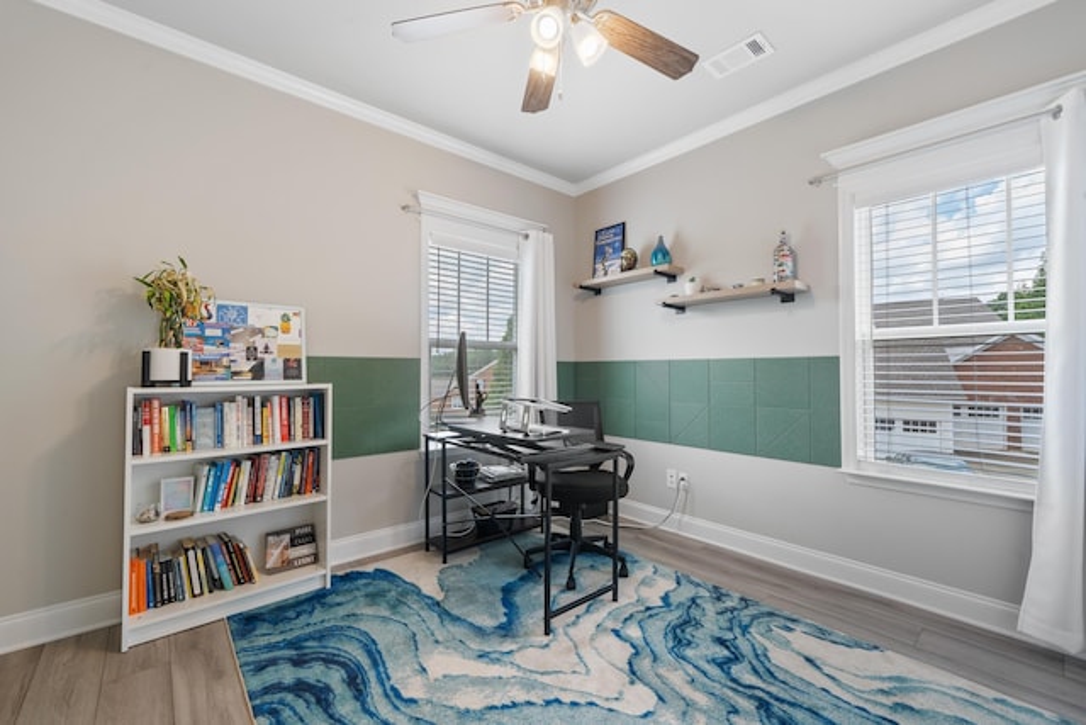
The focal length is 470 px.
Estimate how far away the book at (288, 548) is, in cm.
248.4
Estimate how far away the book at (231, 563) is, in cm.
226.3
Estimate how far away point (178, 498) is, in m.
2.15
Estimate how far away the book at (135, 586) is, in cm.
198.9
